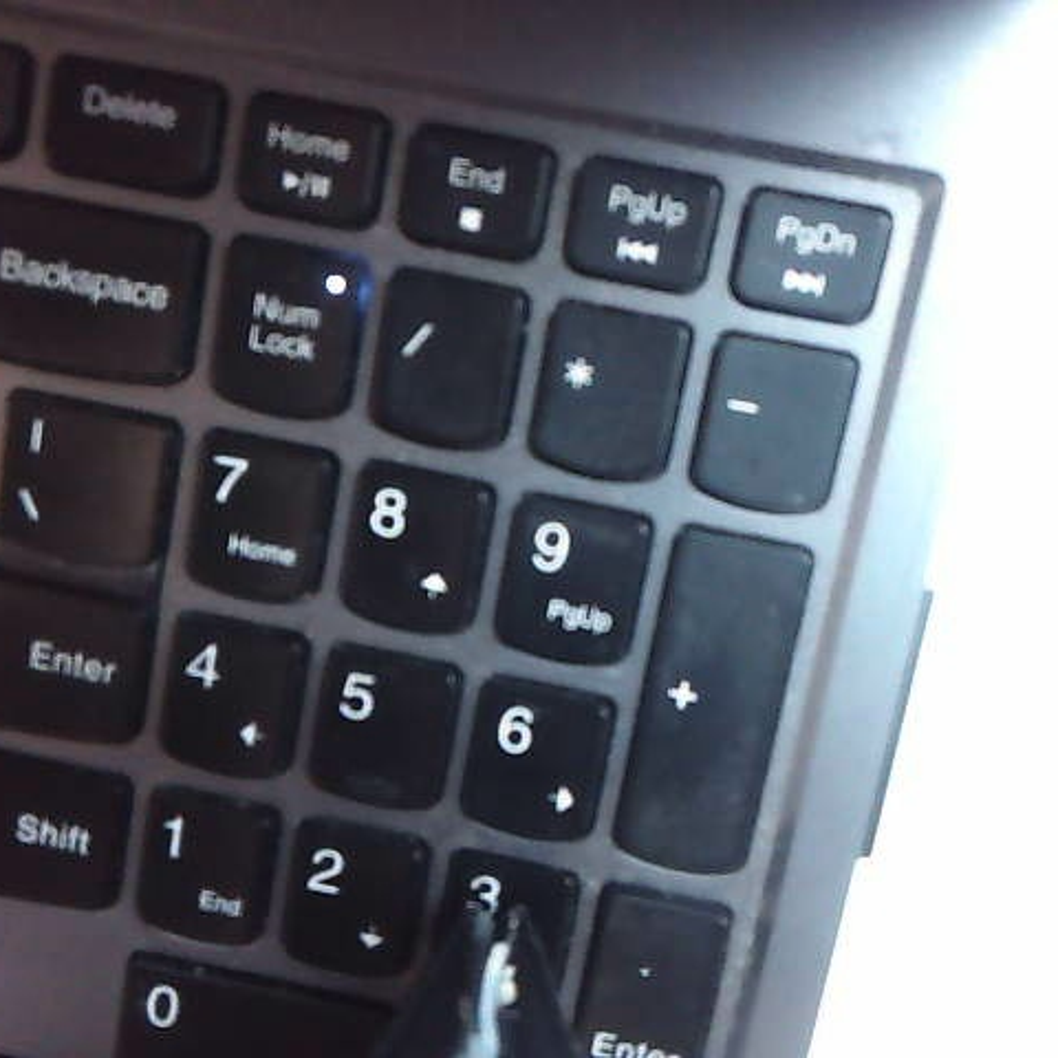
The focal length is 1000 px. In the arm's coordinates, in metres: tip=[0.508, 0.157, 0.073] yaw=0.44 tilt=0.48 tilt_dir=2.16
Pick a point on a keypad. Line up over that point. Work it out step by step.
Keypad: at (408, 556)
Going straight down, the gripper lands at: (498, 886)
Offset right in the image: about -0.009 m
Offset up in the image: about 0.034 m
Image right, in the arm's axes = (cos(yaw), sin(yaw)) = (cos(0.44), sin(0.44)) = (0.905, 0.426)
Image up, in the arm's axes = (-sin(yaw), cos(yaw)) = (-0.426, 0.905)
Move = offset right * image right + offset up * image up = -0.009 * (0.905, 0.426) + 0.034 * (-0.426, 0.905) = (-0.023, 0.027) m
Goal = tip + move = (0.508, 0.157) + (-0.023, 0.027) = (0.485, 0.184) m
Distance to move = sqrt((-0.023)^2 + 0.027^2) = 0.035 m
Lined up already (within 0.02 m)? 0.035 >= 0.02, so no
